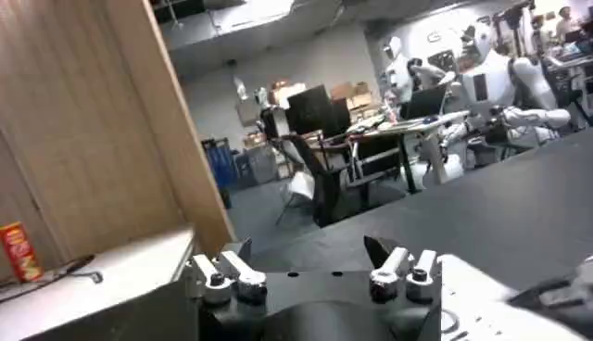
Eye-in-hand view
I want to know how far the point at <195, 208> is from the camera. Use centimeters.
Answer:
126
Say which is nearer to the lens: the point at <61, 250> or the point at <297, 18>.
Answer:
point at <61, 250>
Which sits closer to the camera, the point at <323, 73> or the point at <585, 196>, in this frame?
Answer:
point at <585, 196>
From this vantage point, how far off is the point at <339, 50> (centimeters)?
Answer:
558
